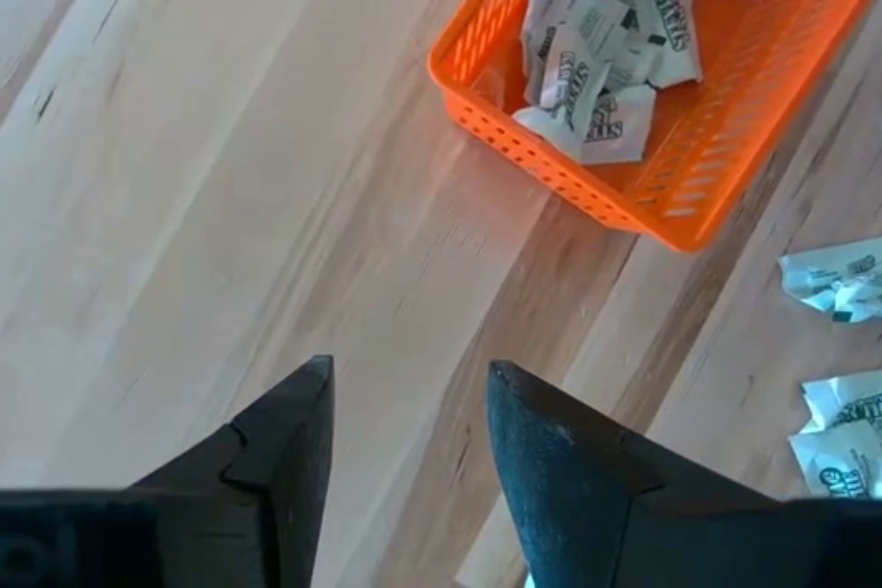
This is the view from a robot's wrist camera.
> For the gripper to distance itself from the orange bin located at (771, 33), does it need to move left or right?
left
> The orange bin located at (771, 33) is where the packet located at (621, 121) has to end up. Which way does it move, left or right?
right
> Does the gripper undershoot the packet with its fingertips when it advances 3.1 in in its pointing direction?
Yes.
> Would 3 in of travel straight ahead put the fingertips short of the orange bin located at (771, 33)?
Yes.
